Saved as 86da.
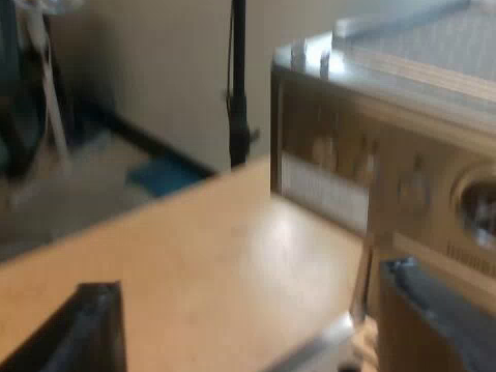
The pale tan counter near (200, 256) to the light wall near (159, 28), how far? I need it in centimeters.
153.1

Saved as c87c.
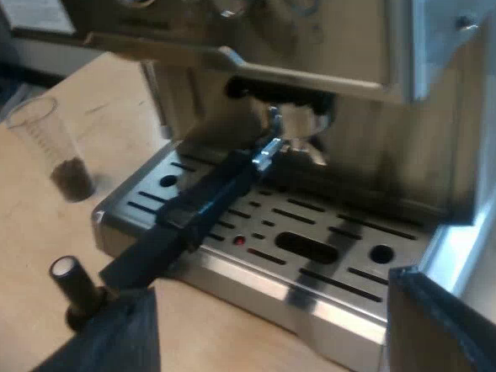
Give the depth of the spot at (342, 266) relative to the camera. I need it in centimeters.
38.1

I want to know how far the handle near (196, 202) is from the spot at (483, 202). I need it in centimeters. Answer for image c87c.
23.7

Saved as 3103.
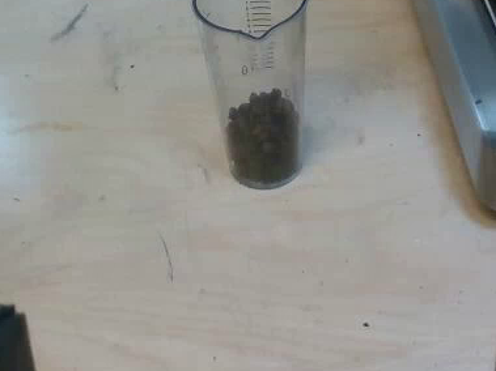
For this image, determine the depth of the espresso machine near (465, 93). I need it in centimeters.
39.4

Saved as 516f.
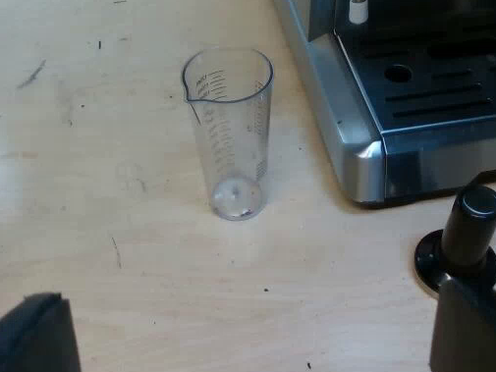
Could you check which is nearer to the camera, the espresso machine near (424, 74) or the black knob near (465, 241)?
black knob

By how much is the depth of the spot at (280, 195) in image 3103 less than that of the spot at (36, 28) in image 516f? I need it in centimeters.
13.9

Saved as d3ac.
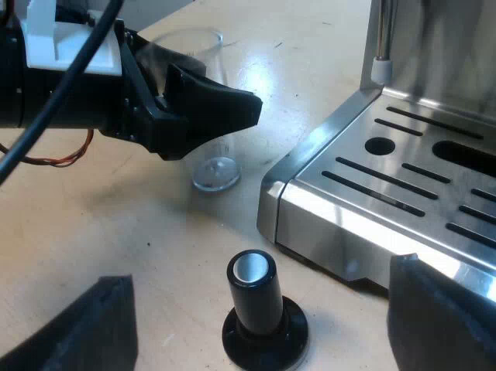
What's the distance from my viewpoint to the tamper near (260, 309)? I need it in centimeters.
23.8

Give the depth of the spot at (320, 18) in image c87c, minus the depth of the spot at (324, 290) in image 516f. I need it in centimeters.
-14.7

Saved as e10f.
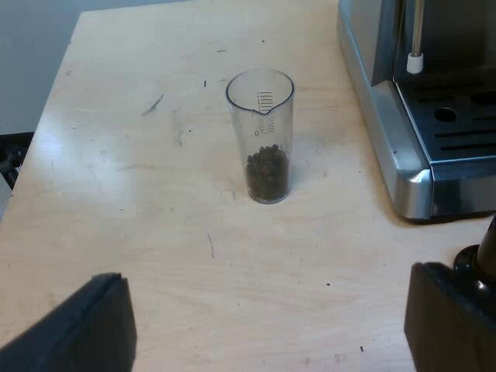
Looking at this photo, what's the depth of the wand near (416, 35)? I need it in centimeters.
38.0

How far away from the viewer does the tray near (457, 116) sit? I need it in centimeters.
39.6

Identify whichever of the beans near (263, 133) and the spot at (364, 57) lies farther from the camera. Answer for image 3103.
spot at (364, 57)

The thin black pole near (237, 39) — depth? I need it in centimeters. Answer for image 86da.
124.2

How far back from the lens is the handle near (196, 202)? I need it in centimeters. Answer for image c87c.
30.7

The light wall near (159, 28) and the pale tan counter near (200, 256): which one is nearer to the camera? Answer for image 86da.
pale tan counter

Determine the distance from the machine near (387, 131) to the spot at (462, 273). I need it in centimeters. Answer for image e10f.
12.8

